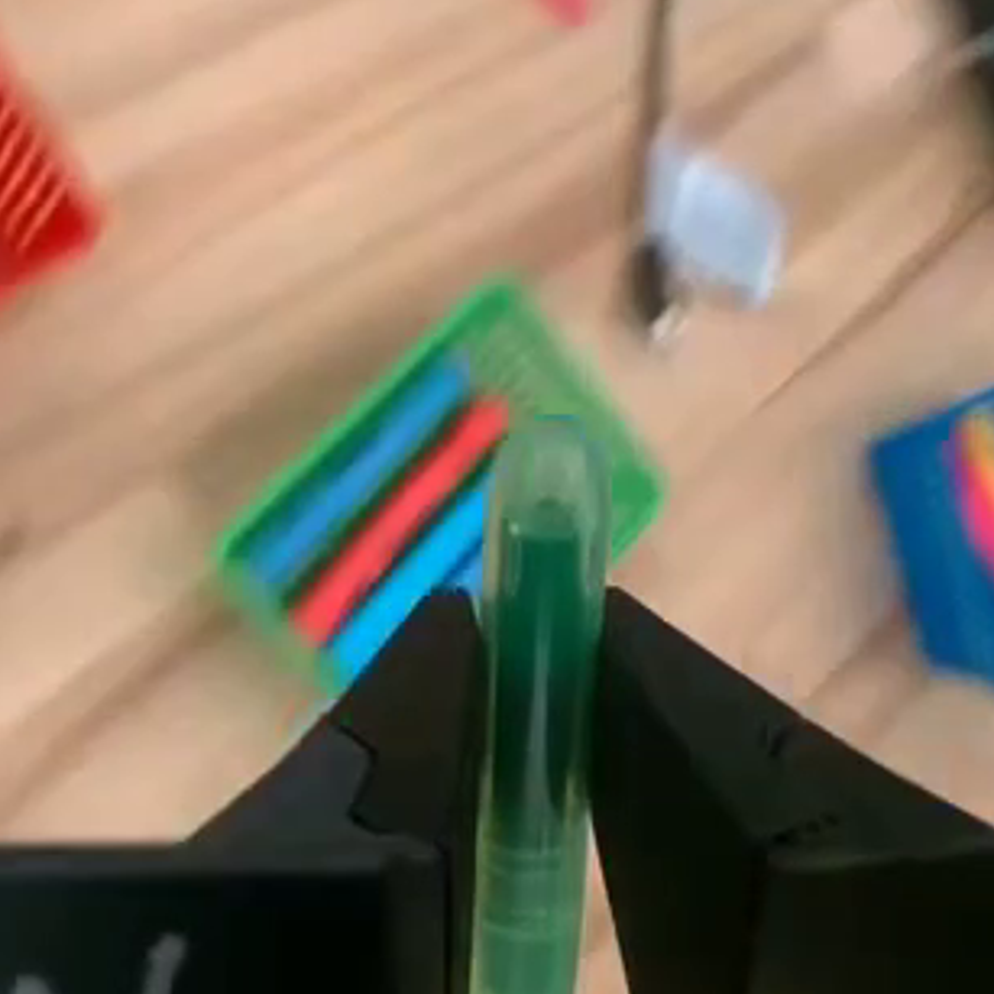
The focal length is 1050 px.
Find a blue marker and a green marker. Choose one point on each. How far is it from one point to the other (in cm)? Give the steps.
Blue marker: at (341, 497), depth ≈ 39.5 cm
Green marker: at (548, 497), depth ≈ 9.3 cm
Difference in the image plane ≈ 4.7 cm
Depth difference = 39.5 - 9.3 = 30.2 cm
Total distance = sqrt(difference in the image plane^2 + depth difference^2) = sqrt(4.7^2 + 30.2^2) = 30.6 cm
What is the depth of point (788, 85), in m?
0.544
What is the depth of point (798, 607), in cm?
51.8
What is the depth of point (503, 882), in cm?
9.7
